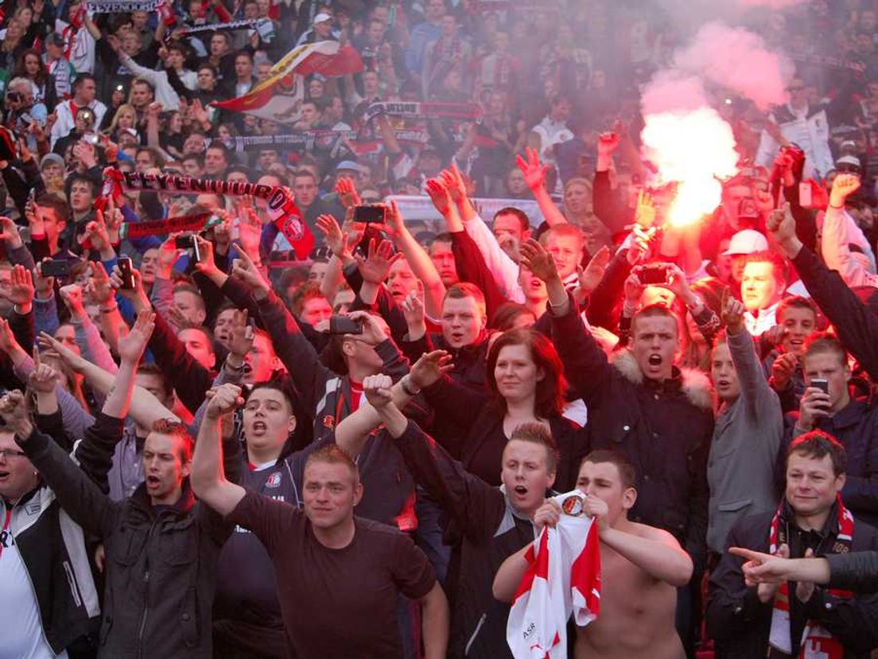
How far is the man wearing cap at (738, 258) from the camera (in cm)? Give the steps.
Endpoints: (764, 234), (728, 284)
Actual size ≈ 30.7 cm
Apparent size = √((764 − 728)² + (284 − 234)²) = 62 px
Focal length ≈ 2780 px
Depth = focal length × actual size / apparent size = 2780 × 30.7 / 62 = 1376.5 cm
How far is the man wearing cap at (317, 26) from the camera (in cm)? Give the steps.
Endpoints: (298, 38), (337, 38)
Actual size ≈ 33.0 cm
Apparent size = 337 − 298 = 39 px
Depth = focal length × actual size / apparent size = 2780 × 33.0 / 39 = 2352.3 cm
